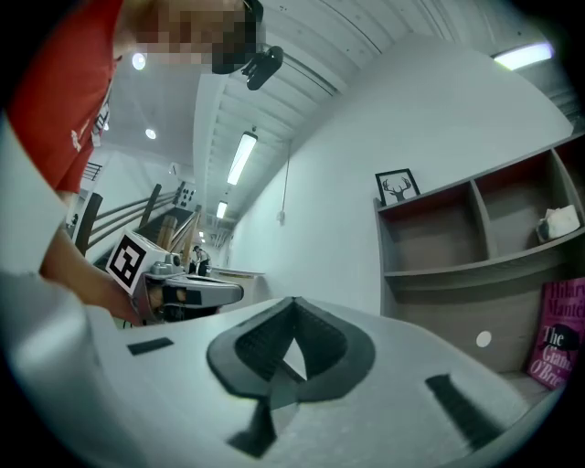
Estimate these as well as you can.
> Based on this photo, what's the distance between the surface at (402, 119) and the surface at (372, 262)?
The distance is about 0.767 m.
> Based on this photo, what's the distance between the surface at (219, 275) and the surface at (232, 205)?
The distance is about 3.474 m.
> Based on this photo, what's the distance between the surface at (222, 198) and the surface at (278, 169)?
The distance is about 2.415 m.
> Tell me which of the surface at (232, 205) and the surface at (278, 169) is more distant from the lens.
The surface at (232, 205) lies farther out.
